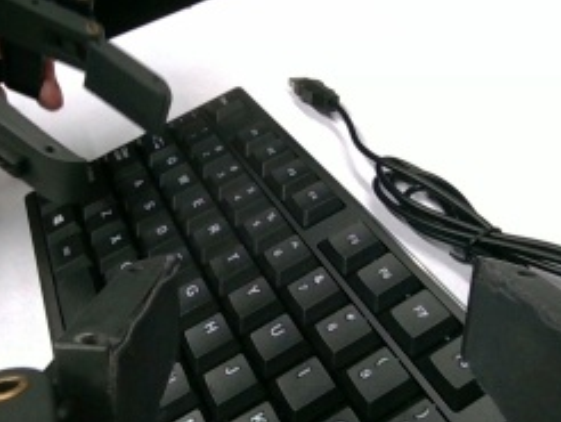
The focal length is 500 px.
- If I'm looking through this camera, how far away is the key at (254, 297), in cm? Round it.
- About 17cm from the camera.
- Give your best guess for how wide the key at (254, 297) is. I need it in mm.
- Close to 16mm.
